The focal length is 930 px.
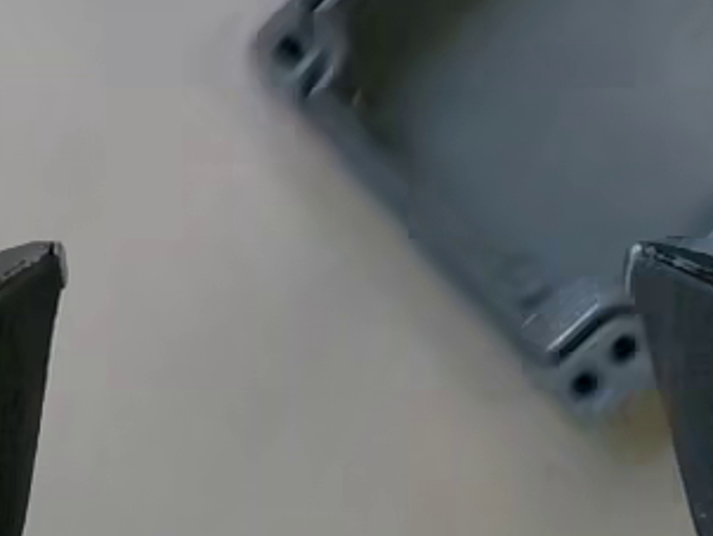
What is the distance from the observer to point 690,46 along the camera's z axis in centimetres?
14.6

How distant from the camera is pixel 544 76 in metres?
0.144

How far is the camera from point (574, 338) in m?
0.138

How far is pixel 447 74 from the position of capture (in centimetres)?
14.2

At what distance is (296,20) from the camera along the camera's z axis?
0.436ft

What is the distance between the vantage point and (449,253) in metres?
0.139

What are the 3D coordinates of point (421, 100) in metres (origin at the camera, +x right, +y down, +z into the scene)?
(0.010, -0.026, 0.142)

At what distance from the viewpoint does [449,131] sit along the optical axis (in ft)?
0.469

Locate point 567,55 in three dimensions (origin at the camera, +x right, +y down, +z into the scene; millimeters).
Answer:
(32, -33, 144)

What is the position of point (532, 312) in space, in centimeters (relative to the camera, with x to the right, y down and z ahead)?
(2.6, 0.6, 14.3)

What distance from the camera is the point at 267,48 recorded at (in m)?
0.134

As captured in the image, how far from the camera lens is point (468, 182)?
0.473 ft
